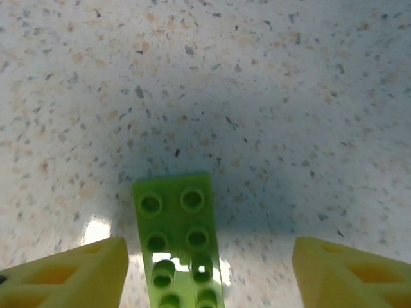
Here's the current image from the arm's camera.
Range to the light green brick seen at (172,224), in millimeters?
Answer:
100 millimeters.
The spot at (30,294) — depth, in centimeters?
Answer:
5.8 centimeters.
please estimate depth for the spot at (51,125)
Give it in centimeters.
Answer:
10.4 centimeters.
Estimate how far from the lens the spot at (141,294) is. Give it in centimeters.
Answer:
11.5 centimeters.
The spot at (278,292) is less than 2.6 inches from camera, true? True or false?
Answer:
False.
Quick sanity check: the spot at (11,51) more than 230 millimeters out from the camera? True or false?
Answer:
False.
